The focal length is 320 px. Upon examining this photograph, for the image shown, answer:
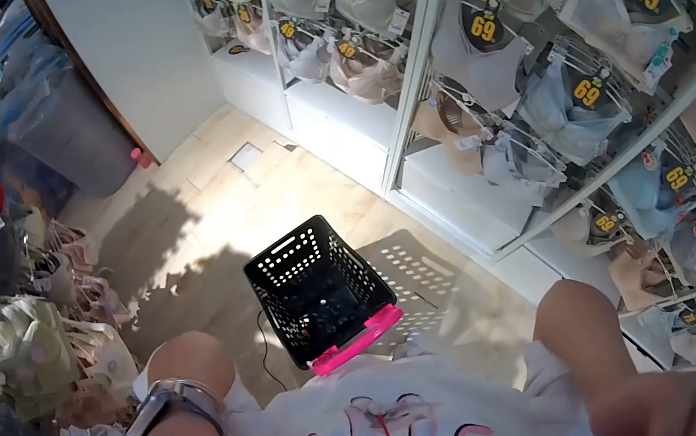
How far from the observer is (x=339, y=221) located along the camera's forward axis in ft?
5.292

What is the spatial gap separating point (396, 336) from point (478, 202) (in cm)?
69.5

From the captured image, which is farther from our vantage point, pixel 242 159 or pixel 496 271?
pixel 242 159

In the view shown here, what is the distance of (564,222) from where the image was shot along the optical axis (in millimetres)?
943

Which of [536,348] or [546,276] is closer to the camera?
[536,348]

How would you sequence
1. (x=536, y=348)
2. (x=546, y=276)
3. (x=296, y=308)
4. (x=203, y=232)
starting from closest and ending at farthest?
(x=536, y=348) < (x=546, y=276) < (x=296, y=308) < (x=203, y=232)

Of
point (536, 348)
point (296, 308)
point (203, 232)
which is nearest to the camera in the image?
point (536, 348)

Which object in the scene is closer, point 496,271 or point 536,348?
point 536,348

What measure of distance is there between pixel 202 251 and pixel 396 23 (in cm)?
138.1

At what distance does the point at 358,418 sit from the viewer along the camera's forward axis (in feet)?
1.012

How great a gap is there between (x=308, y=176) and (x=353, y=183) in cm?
25.1

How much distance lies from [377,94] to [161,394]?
45.28 inches

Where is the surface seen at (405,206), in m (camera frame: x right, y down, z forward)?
(0.296, -0.058, 1.650)

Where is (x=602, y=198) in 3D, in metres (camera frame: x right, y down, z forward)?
(0.919, -0.082, 0.888)

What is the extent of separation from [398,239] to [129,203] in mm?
1605

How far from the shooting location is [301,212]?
1.669 metres

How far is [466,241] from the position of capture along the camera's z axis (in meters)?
1.512

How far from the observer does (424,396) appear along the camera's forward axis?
0.389m

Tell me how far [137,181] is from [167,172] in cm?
21.7

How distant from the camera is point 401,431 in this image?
27.6 cm

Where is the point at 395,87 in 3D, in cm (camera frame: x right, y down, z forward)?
(18.4, -50.3, 115.8)

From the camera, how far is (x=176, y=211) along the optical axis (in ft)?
5.461

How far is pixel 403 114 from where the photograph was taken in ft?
3.625
